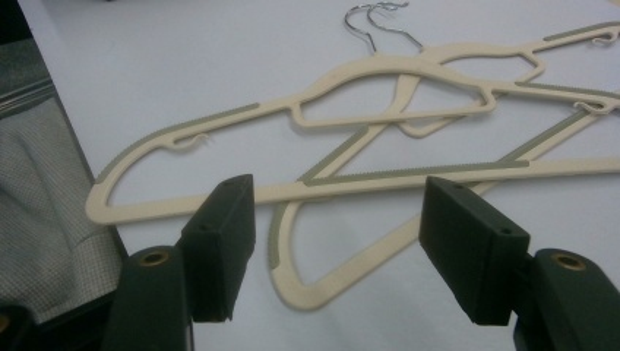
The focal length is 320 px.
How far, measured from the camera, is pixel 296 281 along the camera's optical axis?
174 mm

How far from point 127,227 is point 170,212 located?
0.087ft

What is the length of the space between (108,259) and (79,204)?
0.052m

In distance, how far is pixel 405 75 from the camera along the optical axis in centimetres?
26.5

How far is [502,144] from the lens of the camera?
0.757 ft

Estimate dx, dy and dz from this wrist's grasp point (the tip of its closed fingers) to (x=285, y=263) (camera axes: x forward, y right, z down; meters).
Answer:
(0.065, -0.022, 0.043)

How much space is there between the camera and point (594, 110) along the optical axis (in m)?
0.245

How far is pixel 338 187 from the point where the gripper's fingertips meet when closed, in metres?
0.091

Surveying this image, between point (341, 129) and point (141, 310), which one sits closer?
point (141, 310)

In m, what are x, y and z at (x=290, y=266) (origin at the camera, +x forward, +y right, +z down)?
(0.177, -0.011, 0.051)

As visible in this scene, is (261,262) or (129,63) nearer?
(261,262)

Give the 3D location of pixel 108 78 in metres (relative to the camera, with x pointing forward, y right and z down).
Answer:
(0.260, -0.165, -0.080)

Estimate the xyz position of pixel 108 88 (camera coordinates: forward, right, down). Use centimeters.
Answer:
(25.3, -16.1, -7.0)

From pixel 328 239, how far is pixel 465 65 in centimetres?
20.3

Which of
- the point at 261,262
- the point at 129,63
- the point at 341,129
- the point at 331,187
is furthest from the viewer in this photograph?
the point at 129,63

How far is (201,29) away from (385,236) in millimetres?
248

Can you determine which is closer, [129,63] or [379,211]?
[379,211]

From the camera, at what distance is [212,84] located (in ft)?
0.845

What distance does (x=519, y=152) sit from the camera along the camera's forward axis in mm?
225

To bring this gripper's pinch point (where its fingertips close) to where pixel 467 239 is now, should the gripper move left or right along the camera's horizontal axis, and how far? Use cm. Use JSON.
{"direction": "right", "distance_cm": 3.1}

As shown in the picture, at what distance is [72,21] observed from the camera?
0.297m

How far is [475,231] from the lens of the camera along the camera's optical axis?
3.03 inches

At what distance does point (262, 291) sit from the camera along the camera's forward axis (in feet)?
0.570

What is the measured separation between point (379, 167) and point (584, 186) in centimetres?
13.8

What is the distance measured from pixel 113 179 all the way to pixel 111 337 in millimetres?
188

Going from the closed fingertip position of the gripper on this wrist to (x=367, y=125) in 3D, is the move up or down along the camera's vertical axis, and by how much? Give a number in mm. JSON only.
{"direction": "up", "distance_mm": 44}

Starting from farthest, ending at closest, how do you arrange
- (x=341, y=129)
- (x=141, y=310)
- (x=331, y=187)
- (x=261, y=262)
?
(x=341, y=129) → (x=331, y=187) → (x=261, y=262) → (x=141, y=310)
